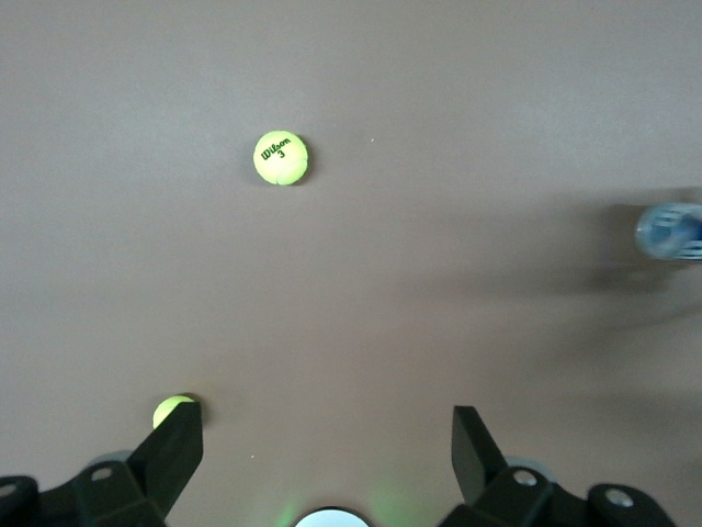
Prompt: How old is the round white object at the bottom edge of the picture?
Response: I can't tell its age from the photo.

Prompt: how far between pixel <666, 497> and pixel <403, 199>
Use millimeters. Digits only.
Response: 660

Prompt: Estimate, in the real 3D scene, the distance from pixel <649, 506> to the can at pixel <671, 231>. Use millimeters. Digits only.
Response: 562

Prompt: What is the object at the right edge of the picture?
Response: It is a bluish, see-through, rounded object with slats or ridges, cut off by the edge of the photo, and I can't tell exactly what it is.

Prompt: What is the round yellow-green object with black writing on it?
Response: A tennis ball.

